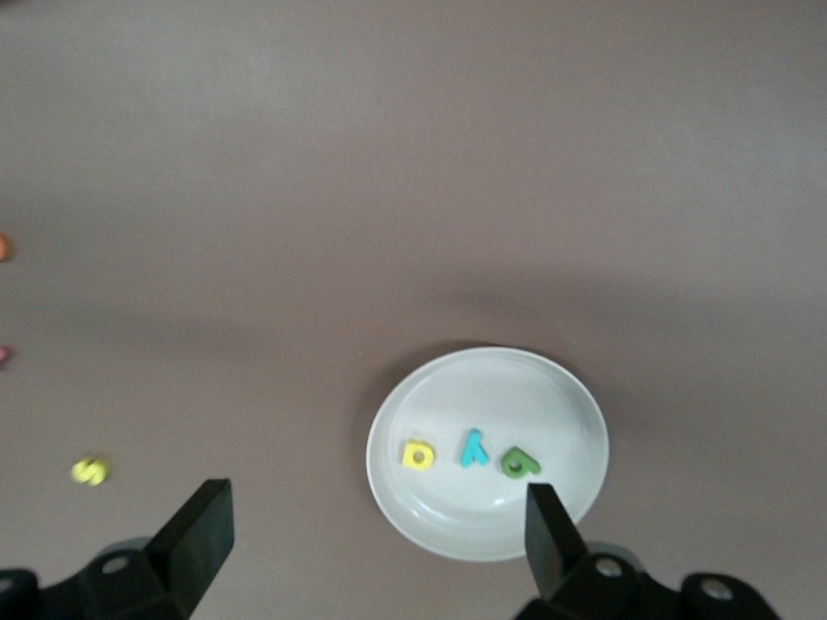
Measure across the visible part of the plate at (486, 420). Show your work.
True size: about 19.9 cm
Opposite edges: (383, 514), (586, 390)
Size in pixels = sqrt((586 - 383)^2 + (514 - 390)^2) = 238 px
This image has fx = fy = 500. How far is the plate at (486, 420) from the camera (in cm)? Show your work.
Distance from the camera = focal length * true size / size in pixels = 500 * 19.9 / 238 = 41.8 cm
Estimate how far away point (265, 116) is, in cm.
36.5
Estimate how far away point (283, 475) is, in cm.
44.5
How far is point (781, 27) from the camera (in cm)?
34.6
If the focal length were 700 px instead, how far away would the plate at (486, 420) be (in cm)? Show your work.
Distance from the camera = focal length * true size / size in pixels = 700 * 19.9 / 238 = 58.5 cm
